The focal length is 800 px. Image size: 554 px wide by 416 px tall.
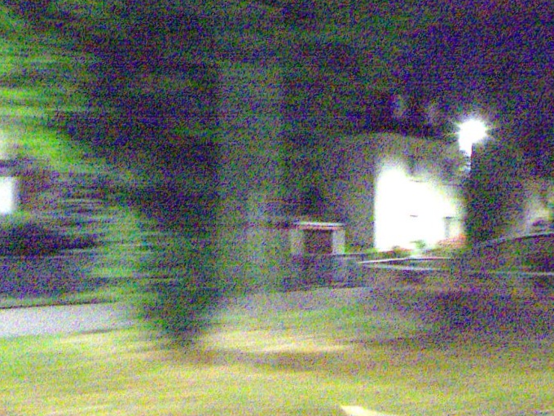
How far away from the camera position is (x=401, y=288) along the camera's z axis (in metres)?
12.6

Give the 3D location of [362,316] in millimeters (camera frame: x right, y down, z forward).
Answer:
(1252, 1565, 12335)

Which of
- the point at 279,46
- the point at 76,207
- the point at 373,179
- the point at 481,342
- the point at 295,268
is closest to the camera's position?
the point at 279,46

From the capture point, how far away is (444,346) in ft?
31.3

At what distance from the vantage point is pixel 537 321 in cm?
1120

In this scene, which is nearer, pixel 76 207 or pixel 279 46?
pixel 279 46

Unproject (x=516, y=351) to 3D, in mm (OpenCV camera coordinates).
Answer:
(2623, 1547, 9371)

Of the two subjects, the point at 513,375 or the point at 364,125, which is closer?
the point at 513,375

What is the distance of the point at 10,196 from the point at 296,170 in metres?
13.7

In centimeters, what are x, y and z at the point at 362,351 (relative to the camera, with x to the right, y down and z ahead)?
(93, 153, 910)

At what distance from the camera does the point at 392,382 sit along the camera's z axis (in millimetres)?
7027

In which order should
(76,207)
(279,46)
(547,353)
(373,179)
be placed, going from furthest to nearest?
(373,179) > (76,207) > (547,353) > (279,46)

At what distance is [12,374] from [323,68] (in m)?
4.27

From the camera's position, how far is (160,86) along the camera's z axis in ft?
25.9

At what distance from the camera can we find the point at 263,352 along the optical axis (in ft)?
28.8

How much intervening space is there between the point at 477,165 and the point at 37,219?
1147 centimetres

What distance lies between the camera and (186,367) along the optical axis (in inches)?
301

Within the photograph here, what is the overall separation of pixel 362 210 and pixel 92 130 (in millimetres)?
29693

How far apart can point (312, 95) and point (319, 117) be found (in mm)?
1619

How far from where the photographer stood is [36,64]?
358 inches

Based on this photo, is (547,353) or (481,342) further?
(481,342)

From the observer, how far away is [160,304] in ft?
30.7

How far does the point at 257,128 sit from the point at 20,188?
1520 centimetres
